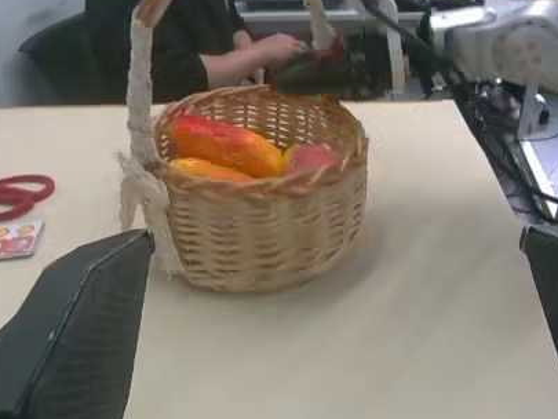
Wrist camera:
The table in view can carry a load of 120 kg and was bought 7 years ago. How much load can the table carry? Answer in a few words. 120 kg
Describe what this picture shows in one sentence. A wicker basket holding red, orange and yellow fruit stands on a pale surface, with red loops at the left and a person and robotic equipment in the background.
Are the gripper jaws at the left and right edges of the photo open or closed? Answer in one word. Open
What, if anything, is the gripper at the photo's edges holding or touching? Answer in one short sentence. It isn't holding anything.
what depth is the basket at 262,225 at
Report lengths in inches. Around 14.9 inches.
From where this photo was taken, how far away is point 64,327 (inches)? 2.5 inches or so.
